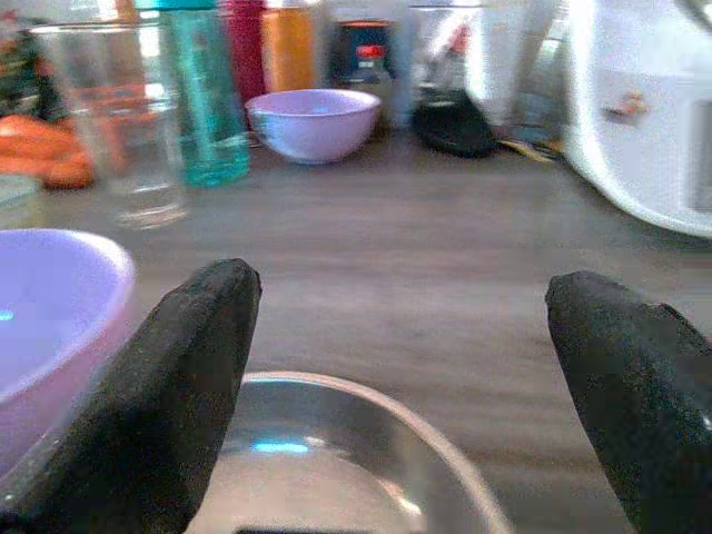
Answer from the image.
Which is nearer in depth, the point at column 382, row 100 or the point at column 176, row 398? point at column 176, row 398
Need depth of the point at column 58, row 322 from the camera. Give it in centimeters. No need to be exact. Just the number. 21
the point at column 366, row 405 further from lens than the point at column 144, row 200
Yes or no? No.
Distance of the point at column 356, row 372 from the lens? Give it in centimeters. No need to be exact. Just the number. 22
I'd like the distance from the camera to the point at column 649, row 263. Give it in centimeters. No need to be exact. Just the number. 31
The point at column 382, row 100 to the point at column 176, row 398, how far? Give it in centimeters. No need to be exact. Just the number. 55
